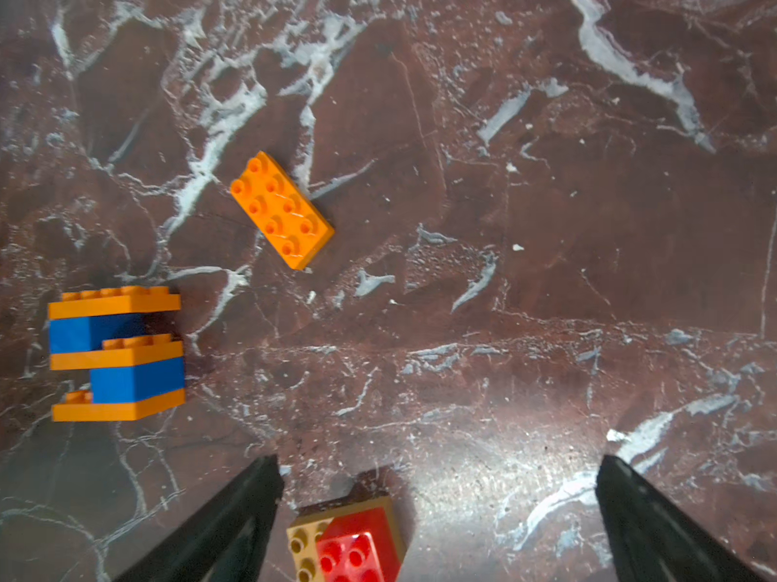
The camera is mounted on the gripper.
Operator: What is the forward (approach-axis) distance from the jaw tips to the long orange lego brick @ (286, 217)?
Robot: about 12.6 centimeters
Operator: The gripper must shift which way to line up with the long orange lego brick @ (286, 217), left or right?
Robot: left
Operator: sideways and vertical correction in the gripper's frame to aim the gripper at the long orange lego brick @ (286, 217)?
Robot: 8.9 centimeters to the left and 3.6 centimeters up
